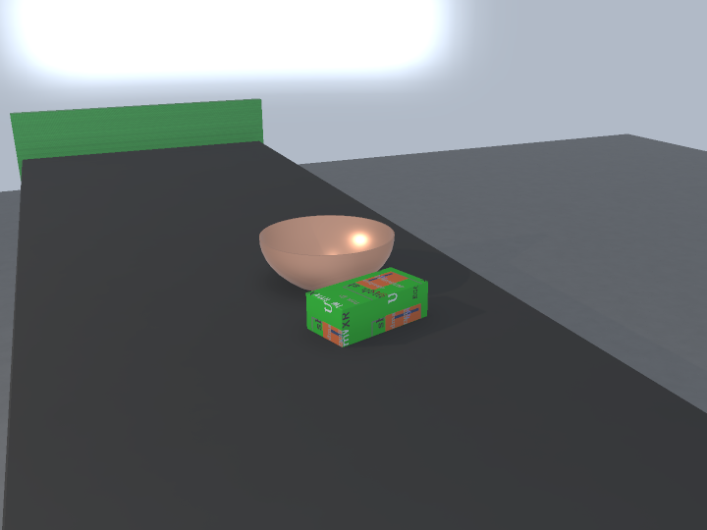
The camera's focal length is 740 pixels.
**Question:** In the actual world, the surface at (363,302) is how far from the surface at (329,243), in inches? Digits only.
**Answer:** 10.3

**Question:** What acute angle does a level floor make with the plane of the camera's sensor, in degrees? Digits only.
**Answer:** 70

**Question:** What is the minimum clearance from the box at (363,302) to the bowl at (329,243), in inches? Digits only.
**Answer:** 0.9

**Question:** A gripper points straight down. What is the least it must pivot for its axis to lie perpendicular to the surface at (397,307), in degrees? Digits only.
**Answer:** 90

